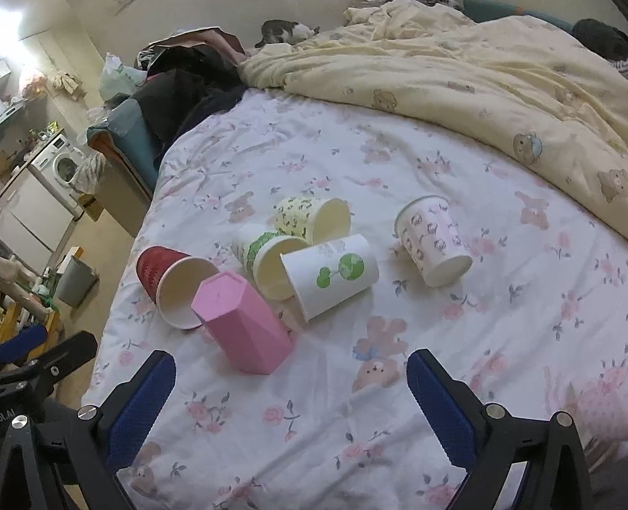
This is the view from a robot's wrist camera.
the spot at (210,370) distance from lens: 27 cm
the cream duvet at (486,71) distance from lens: 42 cm
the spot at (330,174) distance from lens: 44 cm
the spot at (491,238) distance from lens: 28 cm
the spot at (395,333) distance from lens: 25 cm
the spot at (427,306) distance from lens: 26 cm
